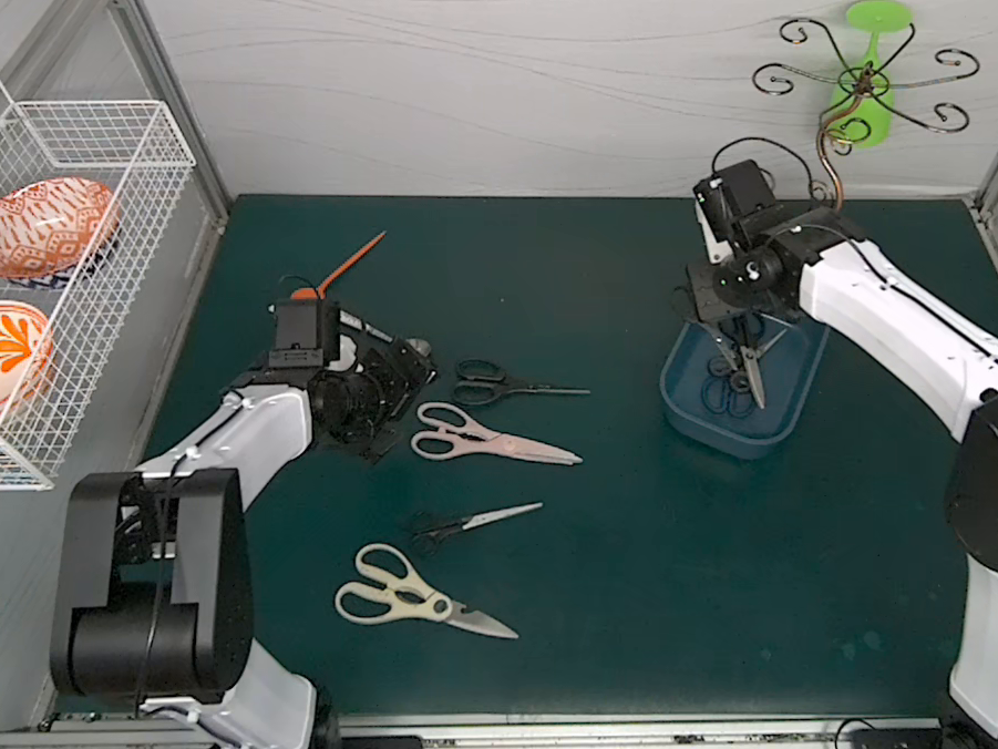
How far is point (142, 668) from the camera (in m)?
0.426
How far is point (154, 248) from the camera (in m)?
0.746
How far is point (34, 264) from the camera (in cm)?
72.3
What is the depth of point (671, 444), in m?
0.981
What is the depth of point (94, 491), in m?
0.475
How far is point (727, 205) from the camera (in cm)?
73.6
